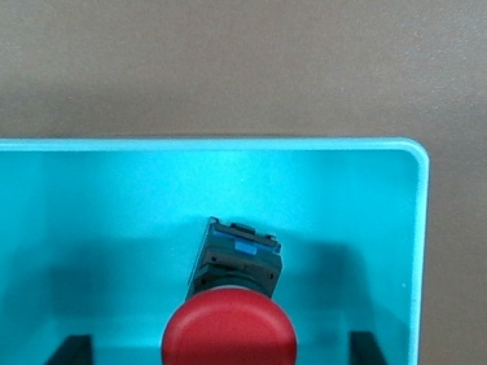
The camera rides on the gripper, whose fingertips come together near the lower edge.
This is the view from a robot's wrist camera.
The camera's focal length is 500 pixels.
Where along the depth axis is the red cap, counting from the camera? about 14 centimeters
Does the robot need to move its hand up or down, as its camera sees things, to point at the red cap? up
